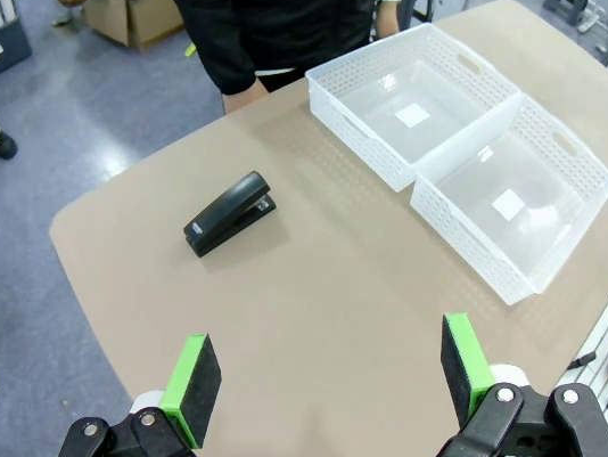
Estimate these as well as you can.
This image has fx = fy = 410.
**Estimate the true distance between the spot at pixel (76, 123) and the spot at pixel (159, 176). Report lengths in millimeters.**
1615 mm

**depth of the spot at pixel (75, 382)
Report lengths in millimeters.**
1201 mm

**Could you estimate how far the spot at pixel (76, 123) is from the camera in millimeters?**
1795 mm

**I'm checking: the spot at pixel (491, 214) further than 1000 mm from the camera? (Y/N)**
N

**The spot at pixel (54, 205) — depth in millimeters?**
1552 mm

